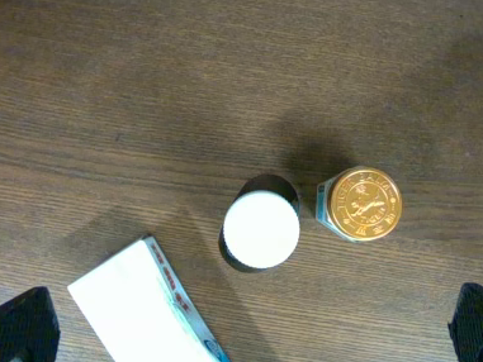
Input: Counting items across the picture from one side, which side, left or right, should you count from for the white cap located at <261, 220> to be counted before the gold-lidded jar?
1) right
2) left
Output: 2
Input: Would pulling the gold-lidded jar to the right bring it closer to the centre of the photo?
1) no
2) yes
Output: 1
